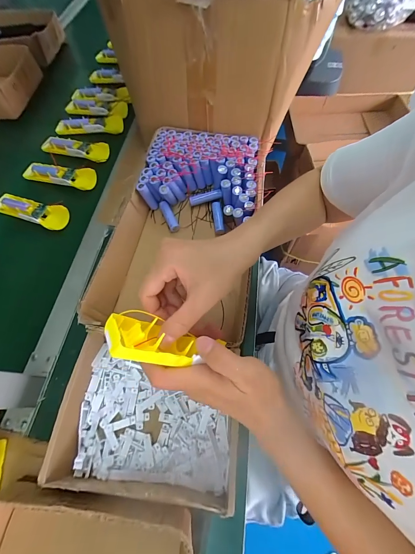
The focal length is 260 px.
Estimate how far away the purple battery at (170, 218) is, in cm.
51.6
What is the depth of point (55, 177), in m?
0.558
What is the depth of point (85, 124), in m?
0.631
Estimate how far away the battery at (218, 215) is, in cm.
51.4
